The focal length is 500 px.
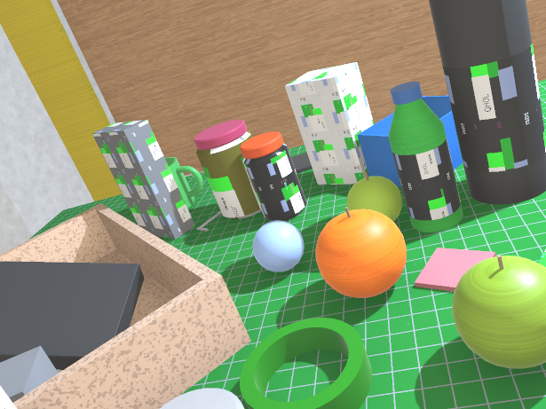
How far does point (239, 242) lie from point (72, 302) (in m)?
0.22

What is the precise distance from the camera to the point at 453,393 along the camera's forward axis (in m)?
0.34

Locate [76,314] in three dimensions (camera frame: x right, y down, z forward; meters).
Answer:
(-0.194, 0.109, 0.515)

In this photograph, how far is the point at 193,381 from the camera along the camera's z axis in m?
0.45

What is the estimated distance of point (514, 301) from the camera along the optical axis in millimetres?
308

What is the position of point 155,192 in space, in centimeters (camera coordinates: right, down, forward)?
(-16.5, -1.8, 71.9)

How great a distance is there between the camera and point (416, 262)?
0.49 m

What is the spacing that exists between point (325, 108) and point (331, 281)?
0.30 metres

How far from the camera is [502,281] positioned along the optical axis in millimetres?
319

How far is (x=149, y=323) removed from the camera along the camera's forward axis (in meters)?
0.41

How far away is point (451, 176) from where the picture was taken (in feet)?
1.67

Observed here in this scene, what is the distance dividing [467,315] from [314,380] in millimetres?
136

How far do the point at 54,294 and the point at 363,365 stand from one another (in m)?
0.34

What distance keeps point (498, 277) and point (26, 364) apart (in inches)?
14.83

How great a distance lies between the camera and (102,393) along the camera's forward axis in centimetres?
40.3

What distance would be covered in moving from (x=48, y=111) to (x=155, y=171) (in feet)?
4.18

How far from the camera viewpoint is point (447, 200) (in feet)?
1.68

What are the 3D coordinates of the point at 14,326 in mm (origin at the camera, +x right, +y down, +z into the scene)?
(-252, 118, 510)
